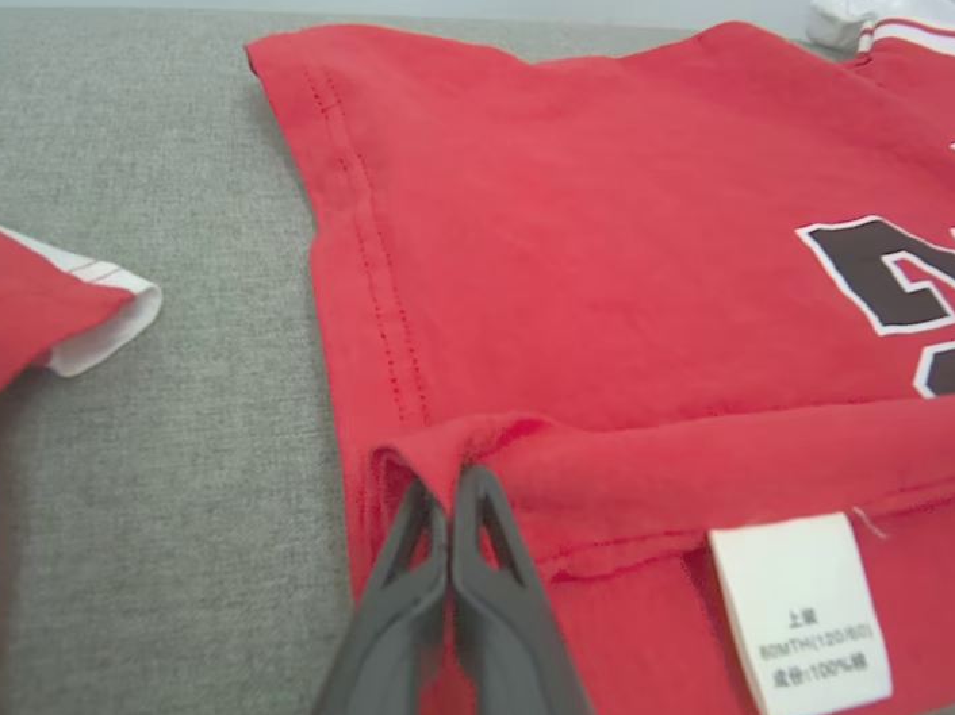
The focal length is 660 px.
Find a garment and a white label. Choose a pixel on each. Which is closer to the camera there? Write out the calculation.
Garment: at (679, 253), depth ≈ 17.3 cm
White label: at (812, 649), depth ≈ 10.9 cm
Comparison: 10.9 < 17.3
Closer: white label
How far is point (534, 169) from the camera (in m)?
0.186
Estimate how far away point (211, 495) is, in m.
0.122
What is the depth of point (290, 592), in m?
0.114
